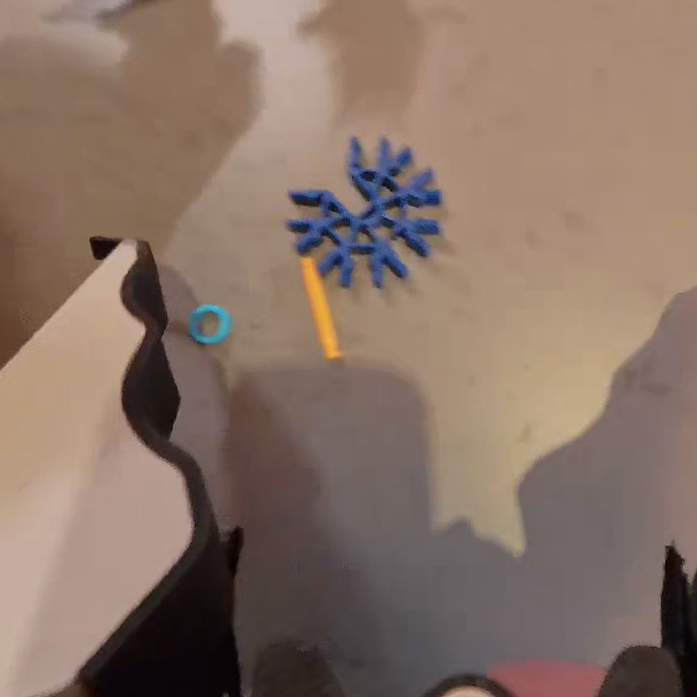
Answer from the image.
distance from camera to the spot at pixel <161, 79>?
Answer: 186 millimeters.
Of the spot at pixel <142, 147> and the spot at pixel <445, 419>, which sits deeper in the scene?
Answer: The spot at pixel <142, 147>.
What's the z-distance of the spot at pixel <130, 224> from the camera?
Answer: 182 millimeters.
Which has the larger distance to the camera, the spot at pixel <207, 138> or the spot at pixel <74, 341>?
Answer: The spot at pixel <207, 138>.
What's the depth to the spot at pixel <666, 177>?
Answer: 156 millimeters.
